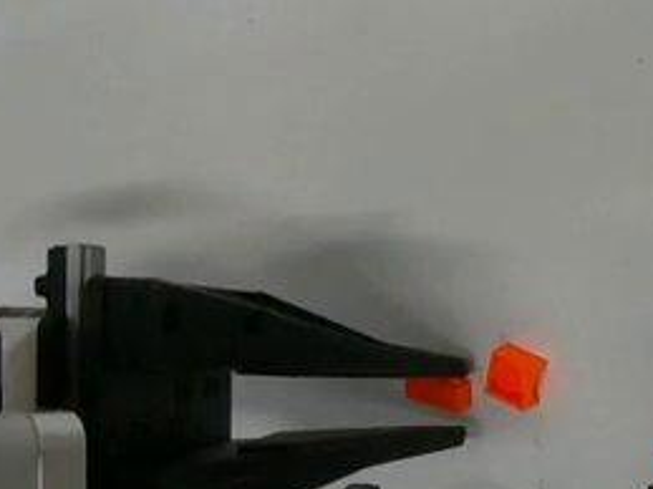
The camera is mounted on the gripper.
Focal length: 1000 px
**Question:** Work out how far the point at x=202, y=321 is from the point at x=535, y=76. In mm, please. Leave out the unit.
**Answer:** 116

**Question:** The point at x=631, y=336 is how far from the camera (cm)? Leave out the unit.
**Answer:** 28.0

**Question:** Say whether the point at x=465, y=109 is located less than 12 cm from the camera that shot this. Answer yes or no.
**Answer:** no

